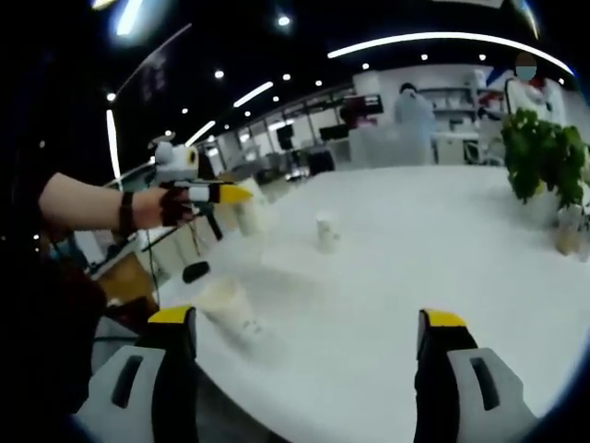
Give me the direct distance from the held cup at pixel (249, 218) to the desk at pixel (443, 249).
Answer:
roughly 1.3 feet
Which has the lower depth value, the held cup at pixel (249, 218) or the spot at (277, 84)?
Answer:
the held cup at pixel (249, 218)
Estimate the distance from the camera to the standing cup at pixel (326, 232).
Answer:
roughly 1.4 feet
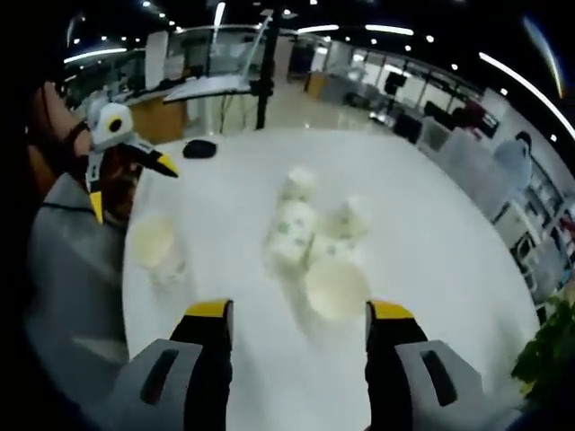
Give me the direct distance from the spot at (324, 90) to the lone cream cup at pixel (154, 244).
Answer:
roughly 16.9 feet
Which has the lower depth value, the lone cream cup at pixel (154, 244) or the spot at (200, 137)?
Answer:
the lone cream cup at pixel (154, 244)
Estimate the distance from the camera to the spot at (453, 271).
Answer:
roughly 1.0 feet
